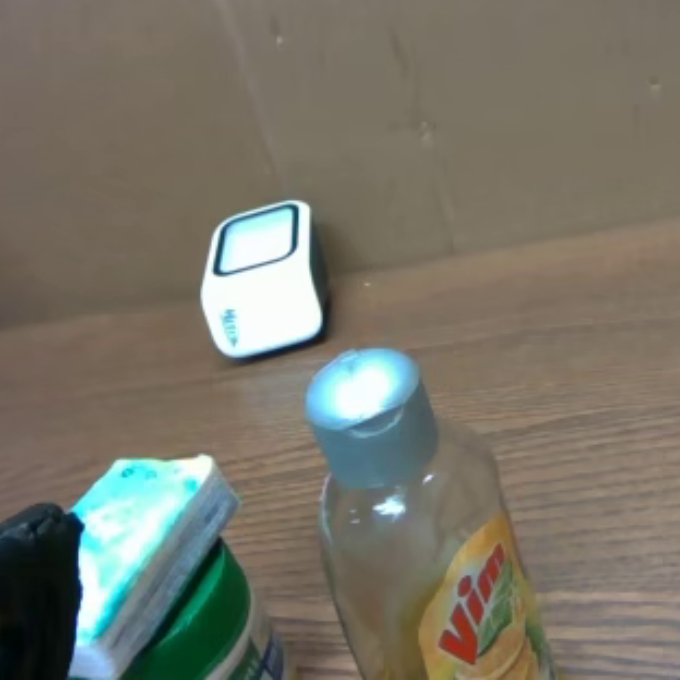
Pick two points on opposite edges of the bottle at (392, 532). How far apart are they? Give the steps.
True size ≈ 5.1 cm
Opposite edges: (324, 552), (501, 500)
Apparent size = √((501 - 324)² + (552 - 500)²) = 184 px
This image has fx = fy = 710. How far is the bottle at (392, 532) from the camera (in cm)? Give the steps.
Depth = focal length · true size / apparent size = 710 · 5.1 / 184 = 19.7 cm
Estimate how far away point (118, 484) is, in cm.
26.1
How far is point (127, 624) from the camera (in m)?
0.215
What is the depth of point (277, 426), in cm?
47.5
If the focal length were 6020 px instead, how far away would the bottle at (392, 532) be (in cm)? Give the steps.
Depth = focal length · true size / apparent size = 6020 · 5.1 / 184 = 166.9 cm
